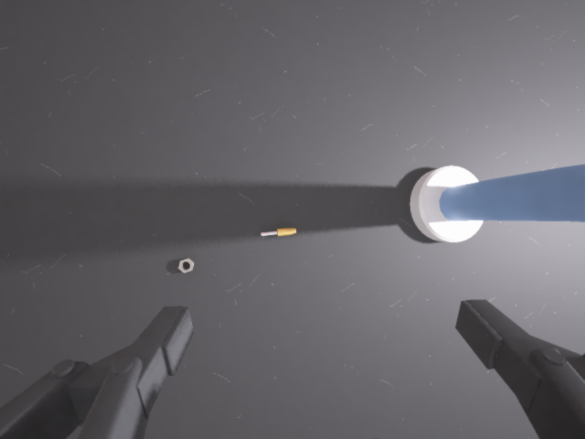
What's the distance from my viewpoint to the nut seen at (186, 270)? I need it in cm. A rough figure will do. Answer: 28
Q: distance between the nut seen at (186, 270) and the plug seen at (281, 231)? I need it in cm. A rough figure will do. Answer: 10
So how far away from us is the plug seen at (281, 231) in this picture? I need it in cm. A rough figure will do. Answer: 30
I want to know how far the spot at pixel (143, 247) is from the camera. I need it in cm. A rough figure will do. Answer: 28
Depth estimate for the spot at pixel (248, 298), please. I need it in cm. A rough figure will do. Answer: 30
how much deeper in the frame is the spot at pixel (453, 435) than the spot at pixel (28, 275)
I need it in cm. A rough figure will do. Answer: 7
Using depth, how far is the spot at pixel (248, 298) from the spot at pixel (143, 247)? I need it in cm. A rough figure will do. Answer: 12
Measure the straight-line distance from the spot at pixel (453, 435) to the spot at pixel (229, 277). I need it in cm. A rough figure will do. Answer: 33
